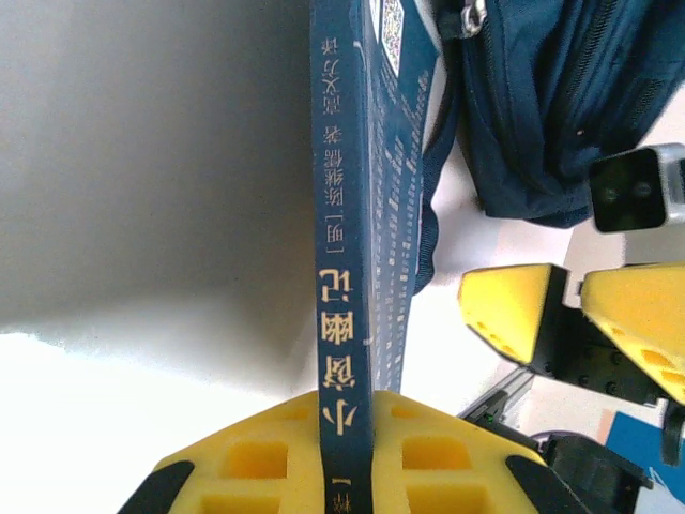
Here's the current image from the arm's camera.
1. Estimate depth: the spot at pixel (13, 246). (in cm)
About 9.1 cm.
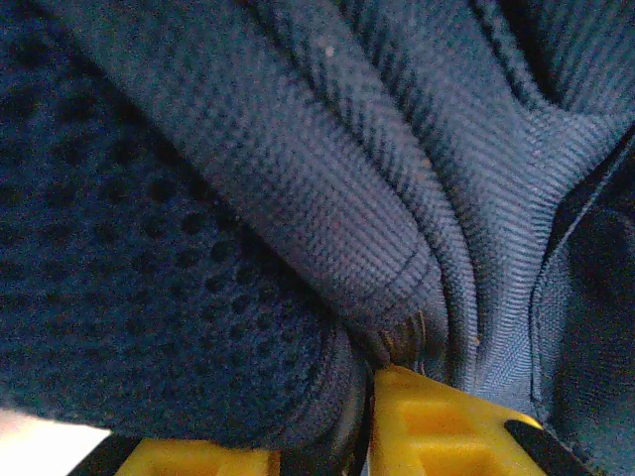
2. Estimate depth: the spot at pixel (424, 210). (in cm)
About 6.2 cm.
